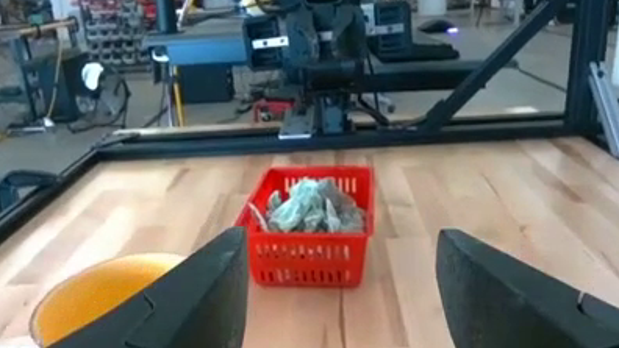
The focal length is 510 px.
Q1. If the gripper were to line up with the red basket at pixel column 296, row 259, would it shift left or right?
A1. left

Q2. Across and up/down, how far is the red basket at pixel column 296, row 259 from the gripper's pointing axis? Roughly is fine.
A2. left by 1 centimeter, down by 13 centimeters

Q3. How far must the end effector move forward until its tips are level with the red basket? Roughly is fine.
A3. 21 centimeters

